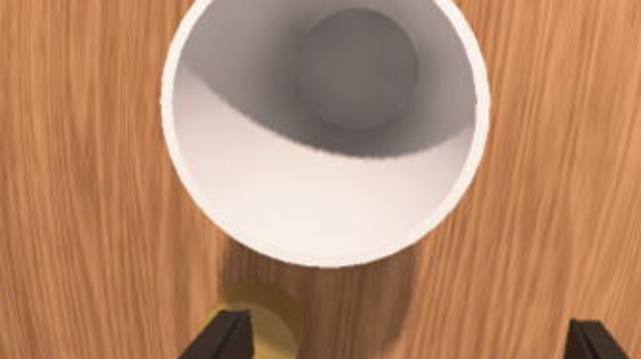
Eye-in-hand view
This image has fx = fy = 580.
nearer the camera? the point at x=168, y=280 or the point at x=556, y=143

The point at x=556, y=143 is closer to the camera.

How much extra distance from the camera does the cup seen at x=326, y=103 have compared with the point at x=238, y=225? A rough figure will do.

by 92 millimetres

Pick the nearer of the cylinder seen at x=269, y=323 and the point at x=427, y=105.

Going with the point at x=427, y=105.

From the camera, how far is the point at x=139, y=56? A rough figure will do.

Looks like 253 millimetres.

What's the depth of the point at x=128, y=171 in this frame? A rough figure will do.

Around 270 millimetres.

